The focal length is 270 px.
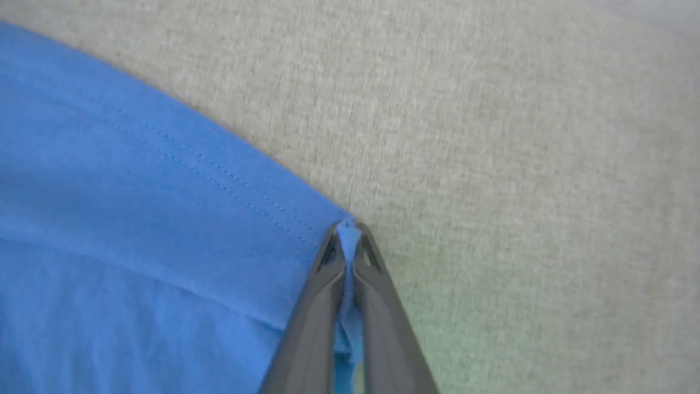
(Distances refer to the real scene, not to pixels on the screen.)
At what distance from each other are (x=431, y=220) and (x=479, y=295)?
0.03m

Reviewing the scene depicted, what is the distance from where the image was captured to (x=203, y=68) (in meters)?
0.09

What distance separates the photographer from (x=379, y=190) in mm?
95

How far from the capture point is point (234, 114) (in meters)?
0.09

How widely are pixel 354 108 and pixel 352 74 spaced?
1.3 centimetres

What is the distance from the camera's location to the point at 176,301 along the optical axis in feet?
0.29

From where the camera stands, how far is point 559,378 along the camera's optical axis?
0.332ft

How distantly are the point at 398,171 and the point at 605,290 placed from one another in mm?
98

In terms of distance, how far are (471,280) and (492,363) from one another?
0.03 m

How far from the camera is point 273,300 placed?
8.9 centimetres

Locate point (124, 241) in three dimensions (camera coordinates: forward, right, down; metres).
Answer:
(0.086, -0.073, 0.015)

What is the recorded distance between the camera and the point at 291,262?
0.09m

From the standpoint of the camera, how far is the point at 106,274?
8.8 centimetres

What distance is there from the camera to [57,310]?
84mm

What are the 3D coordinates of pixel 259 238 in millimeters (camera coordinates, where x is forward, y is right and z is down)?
(93, -31, 15)

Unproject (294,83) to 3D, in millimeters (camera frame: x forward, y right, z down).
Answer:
(95, -19, -40)

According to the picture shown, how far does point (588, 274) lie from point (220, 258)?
13.9 cm

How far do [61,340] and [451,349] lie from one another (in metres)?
0.13
